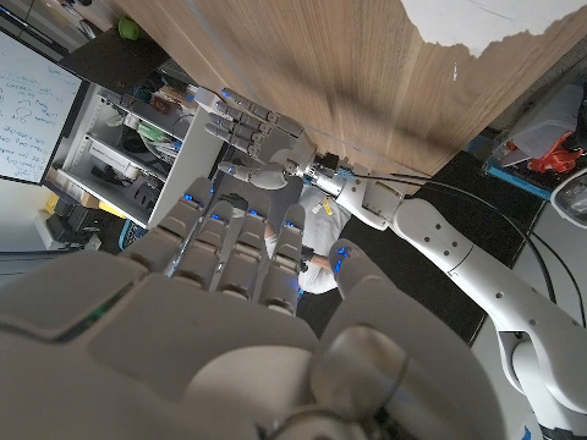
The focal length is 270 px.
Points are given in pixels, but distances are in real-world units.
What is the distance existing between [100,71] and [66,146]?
5.130 ft

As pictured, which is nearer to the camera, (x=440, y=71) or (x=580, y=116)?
(x=440, y=71)

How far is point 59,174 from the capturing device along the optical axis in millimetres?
1909

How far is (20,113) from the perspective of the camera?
1.554 m

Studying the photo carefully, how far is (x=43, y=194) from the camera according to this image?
78.04 inches

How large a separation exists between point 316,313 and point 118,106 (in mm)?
2080

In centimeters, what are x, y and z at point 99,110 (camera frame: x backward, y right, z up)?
(-197.3, -143.4, 74.4)

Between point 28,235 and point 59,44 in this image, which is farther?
point 28,235

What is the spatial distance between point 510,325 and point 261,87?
0.620 m

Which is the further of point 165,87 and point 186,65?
point 165,87

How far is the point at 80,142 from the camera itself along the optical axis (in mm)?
1928

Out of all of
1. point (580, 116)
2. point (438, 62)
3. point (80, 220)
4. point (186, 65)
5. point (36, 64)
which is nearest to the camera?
point (438, 62)

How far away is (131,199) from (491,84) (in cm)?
218.4

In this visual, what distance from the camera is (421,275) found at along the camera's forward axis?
6.262ft

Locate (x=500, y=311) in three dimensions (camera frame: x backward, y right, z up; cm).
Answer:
(-43.6, 32.6, -13.4)

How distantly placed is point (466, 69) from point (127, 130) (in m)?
2.379

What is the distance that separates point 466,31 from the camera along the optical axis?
24.8cm

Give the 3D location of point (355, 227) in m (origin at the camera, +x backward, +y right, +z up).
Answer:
(-1.993, 0.448, -0.058)

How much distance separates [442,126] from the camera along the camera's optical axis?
40.6 cm

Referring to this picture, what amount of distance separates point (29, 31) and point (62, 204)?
40.54 inches

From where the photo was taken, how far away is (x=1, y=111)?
1484 mm

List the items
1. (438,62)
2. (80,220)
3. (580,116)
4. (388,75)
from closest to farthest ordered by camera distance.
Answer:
(438,62), (388,75), (580,116), (80,220)

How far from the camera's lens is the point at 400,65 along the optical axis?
32.9 cm
